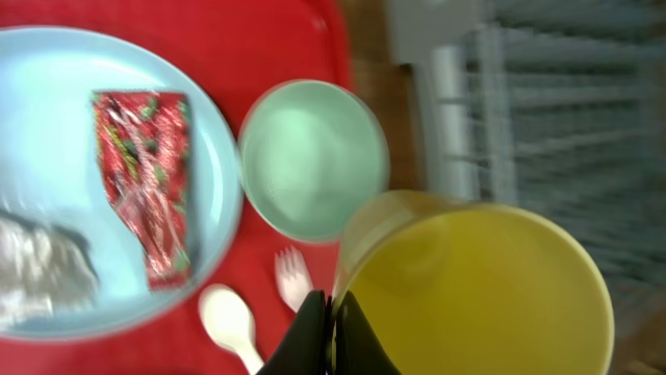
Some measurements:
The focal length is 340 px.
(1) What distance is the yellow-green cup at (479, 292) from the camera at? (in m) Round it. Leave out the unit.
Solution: 0.13
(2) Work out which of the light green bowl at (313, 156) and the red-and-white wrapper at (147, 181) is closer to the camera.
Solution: red-and-white wrapper
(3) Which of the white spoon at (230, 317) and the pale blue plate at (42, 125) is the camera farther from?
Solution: white spoon
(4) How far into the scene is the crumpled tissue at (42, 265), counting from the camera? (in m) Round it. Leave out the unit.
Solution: 0.19
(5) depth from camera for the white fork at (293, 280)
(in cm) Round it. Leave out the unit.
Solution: 28
